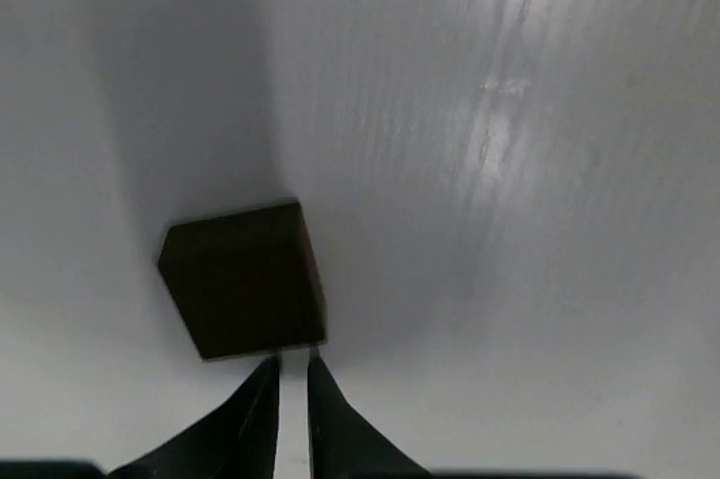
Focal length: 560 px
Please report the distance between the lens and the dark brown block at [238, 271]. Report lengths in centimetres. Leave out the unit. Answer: 10.8
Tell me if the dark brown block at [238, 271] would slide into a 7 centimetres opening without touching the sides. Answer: yes
